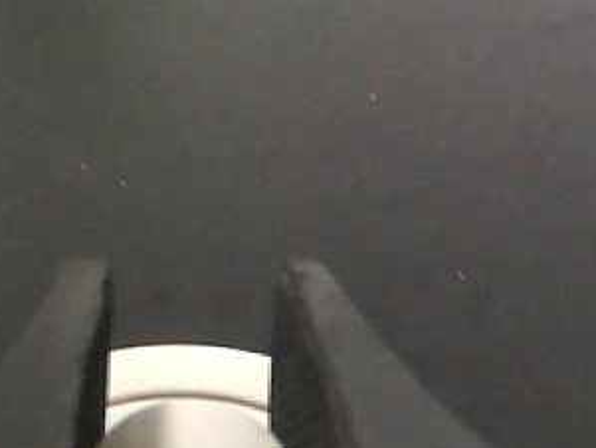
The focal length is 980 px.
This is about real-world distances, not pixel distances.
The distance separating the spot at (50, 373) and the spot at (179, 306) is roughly 40.2 cm.
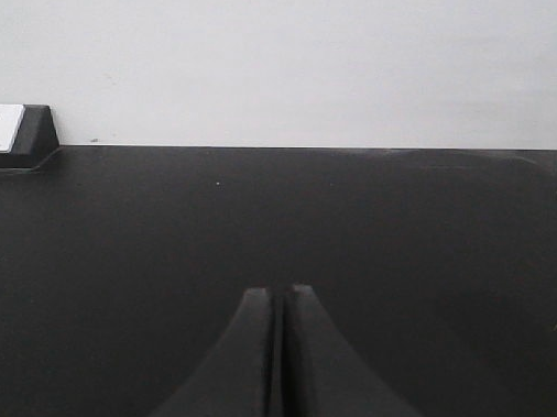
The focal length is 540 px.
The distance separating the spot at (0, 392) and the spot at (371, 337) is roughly 31.6 cm.
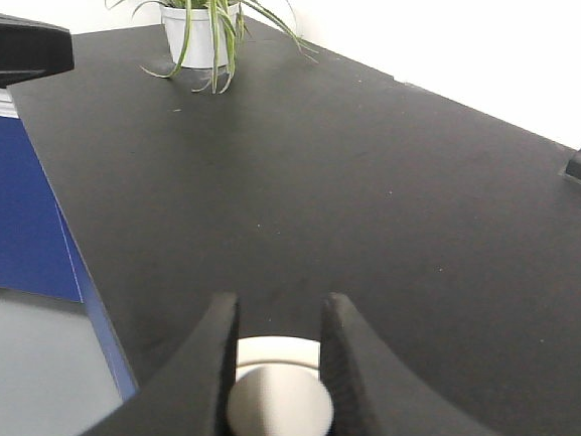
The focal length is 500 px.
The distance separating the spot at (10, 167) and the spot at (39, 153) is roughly 58.4 cm.
